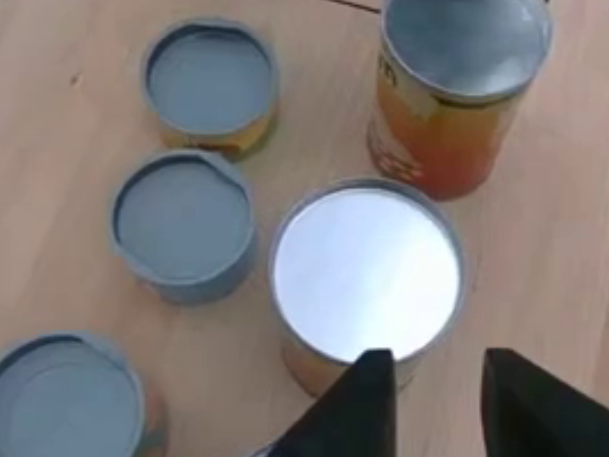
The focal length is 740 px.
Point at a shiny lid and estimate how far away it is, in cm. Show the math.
Pixel: (464, 12)
Edges: (382, 27), (551, 27)
Size in the image = 551 - 382 = 169 px
True size ~ 6.6 cm
Depth = focal length * true size / size in the image = 740 * 6.6 / 169 = 28.9 cm
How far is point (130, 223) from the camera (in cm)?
32.3
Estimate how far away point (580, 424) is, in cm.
7.9
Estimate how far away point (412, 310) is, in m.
0.250
